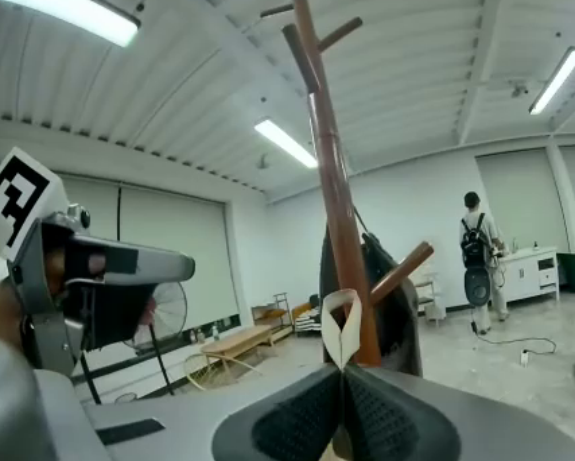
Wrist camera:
The distance between the lens and the spot at (300, 290) is 4.9 m.
The distance between the lens and the spot at (438, 370) is 1.5 m.
The distance between the lens and the spot at (187, 329) is 3.5 m.
The distance between the lens and the spot at (278, 282) is 5.2 m.
